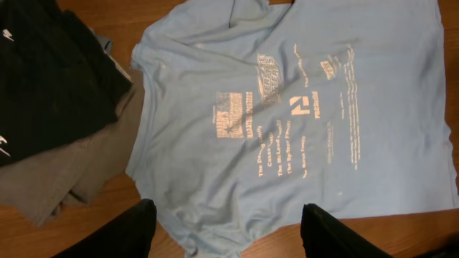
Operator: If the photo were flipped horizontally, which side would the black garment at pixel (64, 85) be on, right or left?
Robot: right
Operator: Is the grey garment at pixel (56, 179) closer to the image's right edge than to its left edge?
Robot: no
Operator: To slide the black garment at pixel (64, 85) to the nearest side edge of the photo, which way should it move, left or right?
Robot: left
